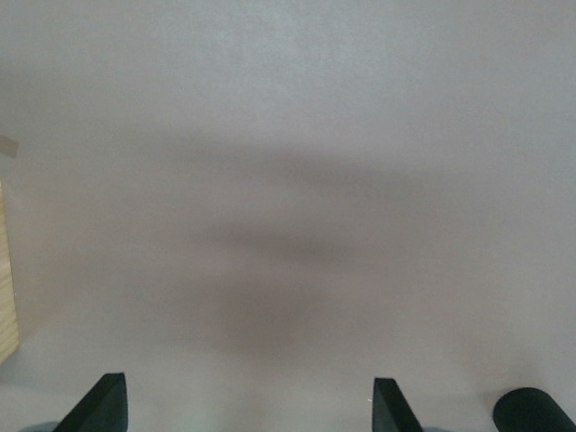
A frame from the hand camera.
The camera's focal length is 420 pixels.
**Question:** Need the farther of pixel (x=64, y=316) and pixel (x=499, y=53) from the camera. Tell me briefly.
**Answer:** Pixel (x=64, y=316), by depth.

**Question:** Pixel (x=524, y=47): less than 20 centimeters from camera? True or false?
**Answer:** false

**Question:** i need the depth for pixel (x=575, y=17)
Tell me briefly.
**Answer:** Maybe 48.3 centimeters.

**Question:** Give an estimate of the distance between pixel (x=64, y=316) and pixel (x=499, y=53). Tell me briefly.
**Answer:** ~66.5 centimeters

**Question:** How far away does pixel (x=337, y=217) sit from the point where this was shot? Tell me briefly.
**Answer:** The depth is 54.8 centimeters.

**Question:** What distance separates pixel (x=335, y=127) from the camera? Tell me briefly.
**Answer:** Approximately 51.6 centimeters.

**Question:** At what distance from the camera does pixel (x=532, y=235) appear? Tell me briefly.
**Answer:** Pixel (x=532, y=235) sits about 55.7 centimeters away.

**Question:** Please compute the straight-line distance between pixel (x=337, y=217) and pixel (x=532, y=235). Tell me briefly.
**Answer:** I get 26.1 centimeters.

